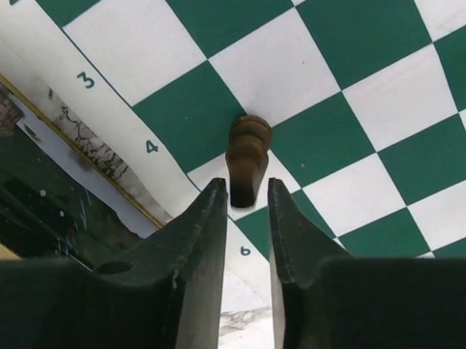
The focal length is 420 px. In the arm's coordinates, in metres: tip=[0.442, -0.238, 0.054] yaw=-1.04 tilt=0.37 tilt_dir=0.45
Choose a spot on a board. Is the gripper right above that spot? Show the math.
Board: pixel (436, 31)
Spot straight below the gripper: (247, 186)
Offset right in the image ~ 0.070 m
Offset up in the image ~ 0.048 m
Image right, in the arm's axes = (cos(yaw), sin(yaw)) = (cos(-1.04), sin(-1.04)) = (0.506, -0.862)
Image up, in the arm's axes = (-sin(yaw), cos(yaw)) = (0.862, 0.506)
Move = offset right * image right + offset up * image up = 0.070 * (0.506, -0.862) + 0.048 * (0.862, 0.506) = (0.077, -0.036) m
Target = tip + move = (0.442, -0.238) + (0.077, -0.036) = (0.519, -0.274) m
Distance to move = sqrt(0.077**2 + (-0.036)**2) = 0.085 m
Lined up (within 0.02 m)? 0.085 >= 0.02, so no
